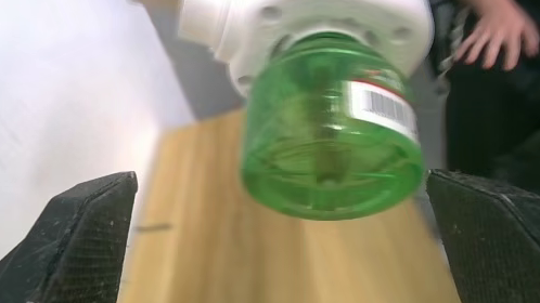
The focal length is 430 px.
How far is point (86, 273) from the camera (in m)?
0.070
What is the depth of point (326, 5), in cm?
10.6
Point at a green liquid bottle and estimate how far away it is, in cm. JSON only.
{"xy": [332, 150], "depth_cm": 9.8}
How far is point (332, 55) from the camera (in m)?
0.104
